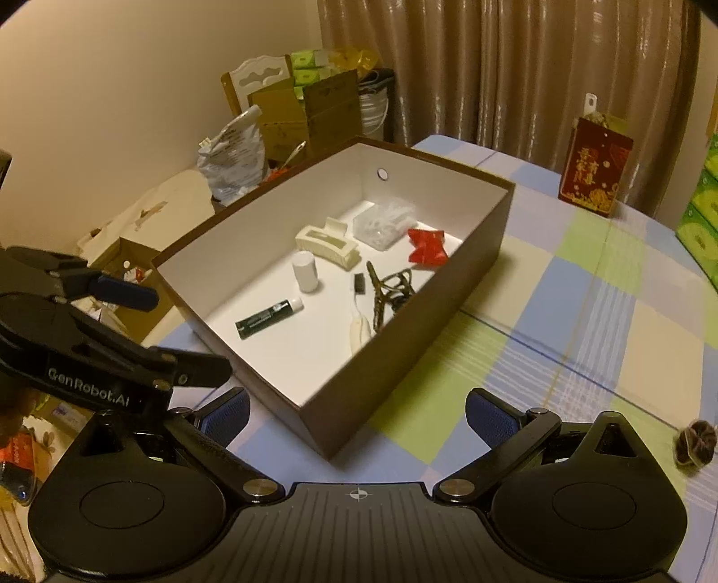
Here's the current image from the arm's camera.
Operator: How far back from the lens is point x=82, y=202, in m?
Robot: 1.076 meters
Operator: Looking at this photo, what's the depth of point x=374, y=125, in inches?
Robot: 55.7 inches
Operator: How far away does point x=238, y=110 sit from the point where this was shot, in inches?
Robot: 45.3 inches
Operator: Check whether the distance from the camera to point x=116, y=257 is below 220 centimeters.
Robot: Yes
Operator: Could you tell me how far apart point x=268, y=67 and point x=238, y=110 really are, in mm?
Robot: 274 millimeters
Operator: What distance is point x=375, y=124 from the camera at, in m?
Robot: 1.418 meters
